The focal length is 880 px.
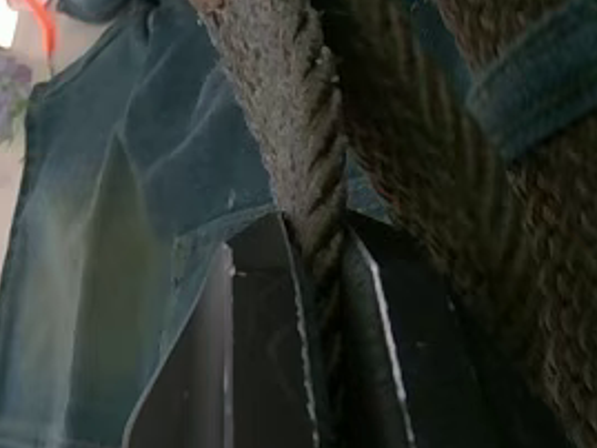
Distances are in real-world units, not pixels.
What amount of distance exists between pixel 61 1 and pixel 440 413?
18.97 inches

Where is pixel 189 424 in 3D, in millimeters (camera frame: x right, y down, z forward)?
(-8, 15, 65)

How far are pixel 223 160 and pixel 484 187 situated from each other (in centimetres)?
19.3

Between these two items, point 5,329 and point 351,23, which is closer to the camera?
point 351,23

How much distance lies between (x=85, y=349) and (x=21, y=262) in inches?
4.93

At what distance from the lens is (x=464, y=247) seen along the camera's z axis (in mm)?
95

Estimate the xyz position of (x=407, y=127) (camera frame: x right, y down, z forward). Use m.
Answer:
(0.012, -0.010, 0.096)

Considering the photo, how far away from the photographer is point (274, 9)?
9.2 cm

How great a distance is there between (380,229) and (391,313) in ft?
0.047

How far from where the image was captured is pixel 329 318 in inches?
3.15

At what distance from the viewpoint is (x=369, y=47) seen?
9.5 cm

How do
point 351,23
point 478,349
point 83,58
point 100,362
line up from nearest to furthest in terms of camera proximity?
point 478,349 < point 351,23 < point 100,362 < point 83,58

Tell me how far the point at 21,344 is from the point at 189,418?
38.8 cm

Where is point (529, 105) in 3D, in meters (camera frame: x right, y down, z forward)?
(0.028, -0.015, 0.110)

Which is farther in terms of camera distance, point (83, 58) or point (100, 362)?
point (83, 58)

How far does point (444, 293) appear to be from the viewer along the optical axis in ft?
0.244

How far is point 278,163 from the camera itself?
0.095m

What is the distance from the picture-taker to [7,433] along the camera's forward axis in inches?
16.33

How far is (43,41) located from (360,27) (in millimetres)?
477

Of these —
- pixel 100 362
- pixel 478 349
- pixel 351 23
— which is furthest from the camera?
pixel 100 362

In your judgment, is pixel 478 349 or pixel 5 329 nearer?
pixel 478 349

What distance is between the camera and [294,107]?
89 mm

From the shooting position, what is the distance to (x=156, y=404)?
0.221 feet
